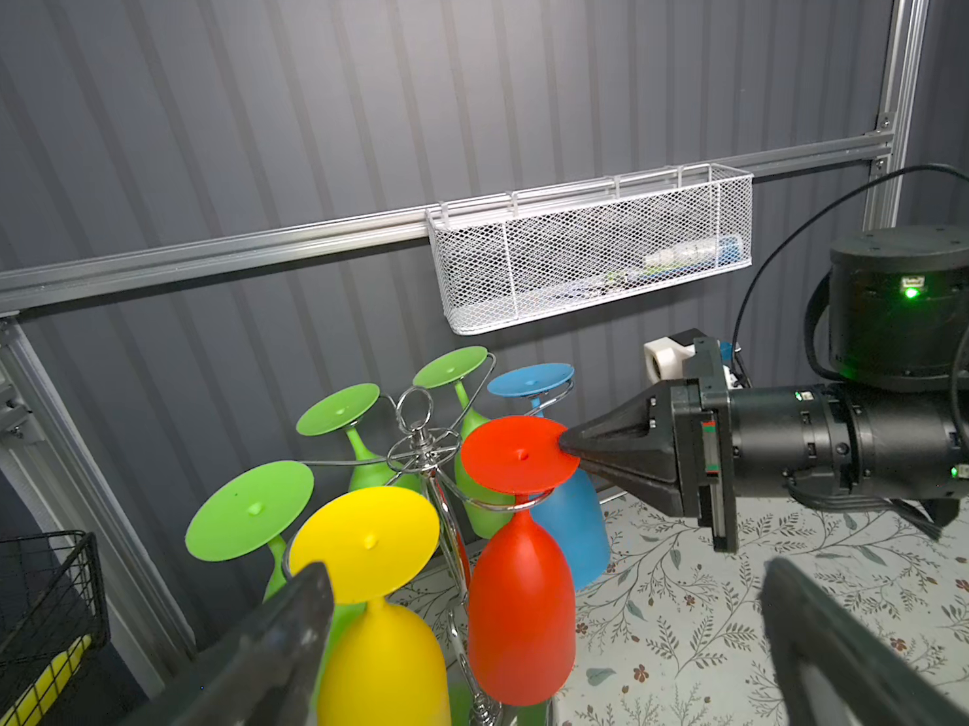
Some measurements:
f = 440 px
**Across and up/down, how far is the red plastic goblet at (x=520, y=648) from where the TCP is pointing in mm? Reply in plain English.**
About 14 mm left and 214 mm down.

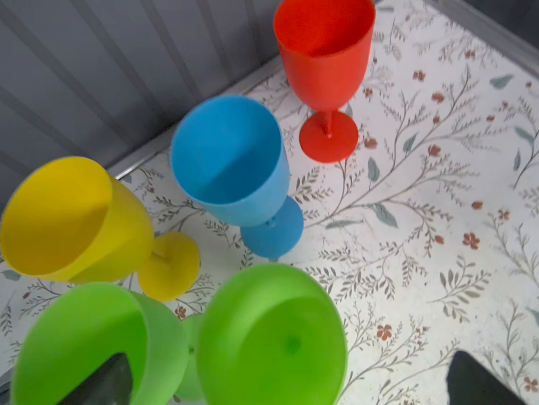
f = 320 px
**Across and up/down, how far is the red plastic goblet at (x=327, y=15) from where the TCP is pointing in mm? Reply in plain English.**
About 41 mm right and 88 mm up.

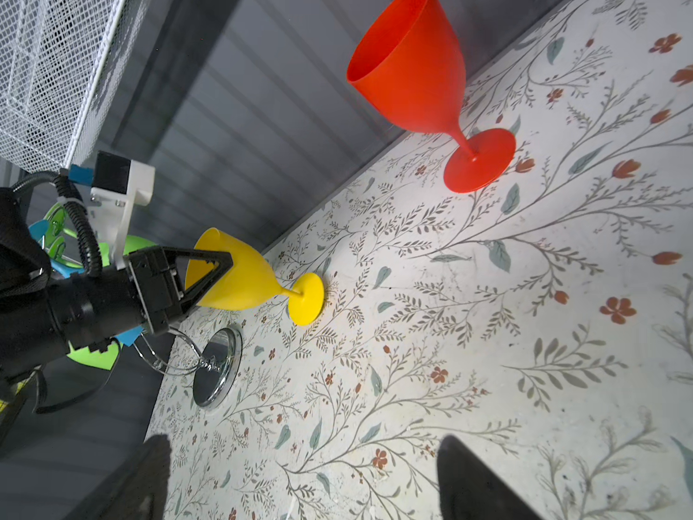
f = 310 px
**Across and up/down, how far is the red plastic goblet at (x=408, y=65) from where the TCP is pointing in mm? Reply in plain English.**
About 84 mm right and 113 mm up.

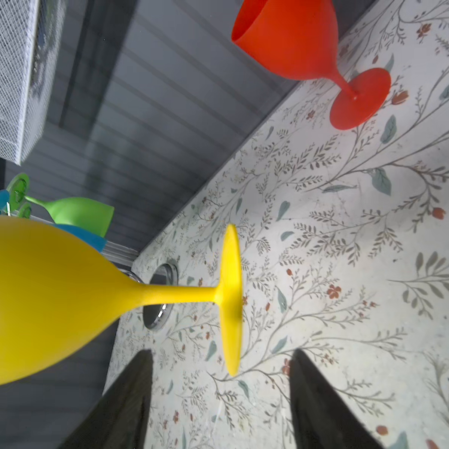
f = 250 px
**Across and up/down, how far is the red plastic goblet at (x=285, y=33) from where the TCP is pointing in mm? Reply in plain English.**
About 60 mm right and 124 mm up.

